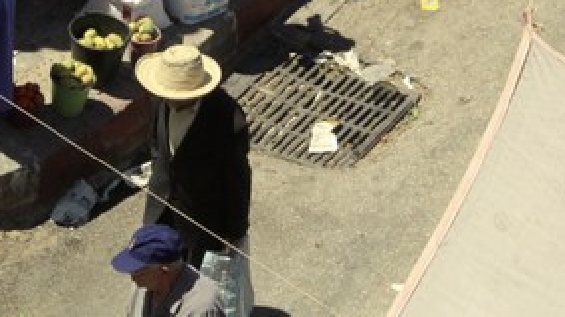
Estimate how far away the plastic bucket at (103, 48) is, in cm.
1137.5
